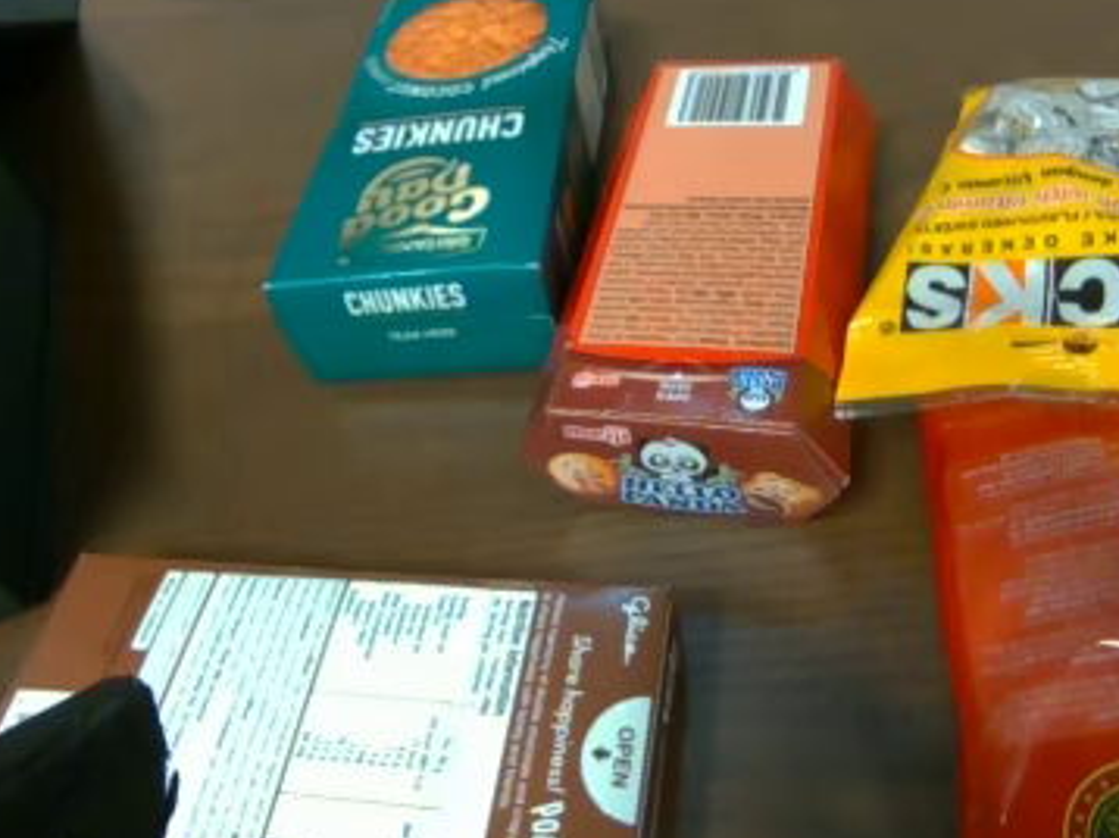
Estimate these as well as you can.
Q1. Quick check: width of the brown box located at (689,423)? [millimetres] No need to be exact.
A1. Around 70 mm

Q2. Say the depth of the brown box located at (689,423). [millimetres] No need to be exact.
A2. Around 232 mm

